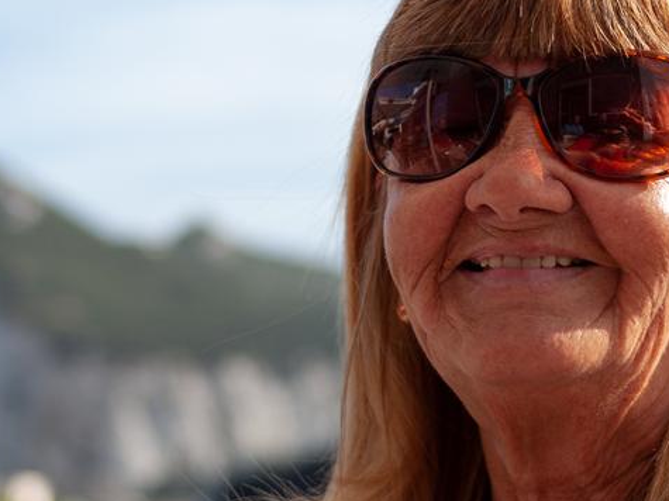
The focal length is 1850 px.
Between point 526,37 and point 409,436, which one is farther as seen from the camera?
point 409,436

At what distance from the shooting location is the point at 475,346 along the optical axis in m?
1.88

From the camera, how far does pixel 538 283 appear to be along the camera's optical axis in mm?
1826

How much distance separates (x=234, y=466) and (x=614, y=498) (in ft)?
17.9

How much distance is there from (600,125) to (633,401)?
293mm

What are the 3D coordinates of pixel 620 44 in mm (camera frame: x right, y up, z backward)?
(283, 204, -1841)

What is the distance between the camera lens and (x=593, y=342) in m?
1.83

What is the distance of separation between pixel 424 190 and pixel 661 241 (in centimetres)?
25

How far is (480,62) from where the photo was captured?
74.1 inches

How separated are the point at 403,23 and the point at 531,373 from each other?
410mm

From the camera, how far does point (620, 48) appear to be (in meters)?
1.84

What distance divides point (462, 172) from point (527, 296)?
0.15 m

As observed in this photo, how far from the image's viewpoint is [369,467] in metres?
2.25

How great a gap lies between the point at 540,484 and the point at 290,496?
0.62m

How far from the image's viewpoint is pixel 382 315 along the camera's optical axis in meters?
2.23

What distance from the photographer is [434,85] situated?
1.90m

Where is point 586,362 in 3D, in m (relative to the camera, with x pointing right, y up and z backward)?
(0.25, -0.11, -1.84)

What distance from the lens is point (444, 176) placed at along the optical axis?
6.26 ft

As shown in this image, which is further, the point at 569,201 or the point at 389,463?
the point at 389,463

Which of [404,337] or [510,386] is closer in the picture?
[510,386]

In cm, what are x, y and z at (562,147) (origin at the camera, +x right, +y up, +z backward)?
(22, 10, -183)
